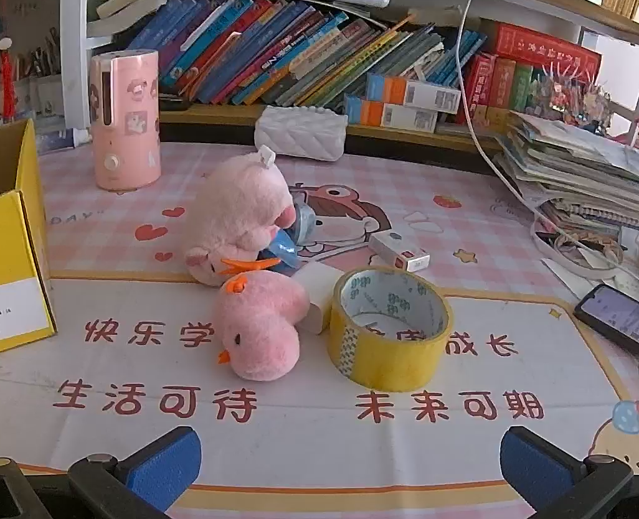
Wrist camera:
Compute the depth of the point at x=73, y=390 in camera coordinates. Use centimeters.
26.9 centimeters
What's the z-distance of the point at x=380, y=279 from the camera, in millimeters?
353 millimeters
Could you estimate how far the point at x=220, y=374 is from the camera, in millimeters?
298 millimeters
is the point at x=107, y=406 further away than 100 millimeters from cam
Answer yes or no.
yes
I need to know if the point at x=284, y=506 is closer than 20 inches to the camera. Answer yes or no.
yes
